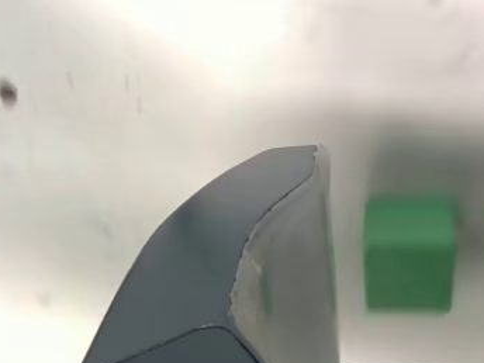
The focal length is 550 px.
The breadth of the green cube is about 39mm.
The green cube appears at a camera distance of 242mm.
